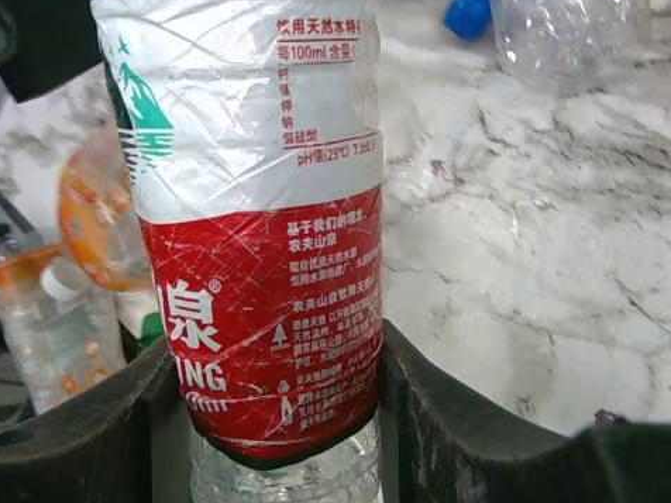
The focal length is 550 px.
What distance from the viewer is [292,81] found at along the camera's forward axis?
89 millimetres

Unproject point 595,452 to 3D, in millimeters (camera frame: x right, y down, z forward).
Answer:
(18, 14, 37)

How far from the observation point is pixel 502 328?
276 mm

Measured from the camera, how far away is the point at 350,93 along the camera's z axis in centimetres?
9.7

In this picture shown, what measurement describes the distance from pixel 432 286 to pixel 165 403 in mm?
219

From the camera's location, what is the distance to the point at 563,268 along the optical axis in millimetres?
267

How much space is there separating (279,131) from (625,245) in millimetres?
218

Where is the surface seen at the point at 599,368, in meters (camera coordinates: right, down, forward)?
(0.119, 0.053, 0.250)

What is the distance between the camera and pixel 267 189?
0.304 feet

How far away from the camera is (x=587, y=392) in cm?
25.1

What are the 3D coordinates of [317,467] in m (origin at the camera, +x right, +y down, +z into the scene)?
(-0.004, 0.045, 0.115)

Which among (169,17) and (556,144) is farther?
(556,144)

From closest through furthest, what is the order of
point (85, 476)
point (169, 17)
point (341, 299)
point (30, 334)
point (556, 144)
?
1. point (85, 476)
2. point (169, 17)
3. point (341, 299)
4. point (556, 144)
5. point (30, 334)

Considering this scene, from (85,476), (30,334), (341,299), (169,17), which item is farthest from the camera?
(30,334)

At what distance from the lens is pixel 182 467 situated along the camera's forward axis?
10.8 centimetres

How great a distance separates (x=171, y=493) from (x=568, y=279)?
0.721 ft

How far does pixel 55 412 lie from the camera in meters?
0.086

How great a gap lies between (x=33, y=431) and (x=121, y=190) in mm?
304

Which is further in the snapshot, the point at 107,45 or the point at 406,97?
the point at 406,97

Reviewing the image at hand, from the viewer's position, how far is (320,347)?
0.347 ft

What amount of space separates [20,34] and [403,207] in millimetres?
203

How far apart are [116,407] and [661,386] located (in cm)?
23.2

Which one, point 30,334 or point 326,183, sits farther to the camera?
point 30,334
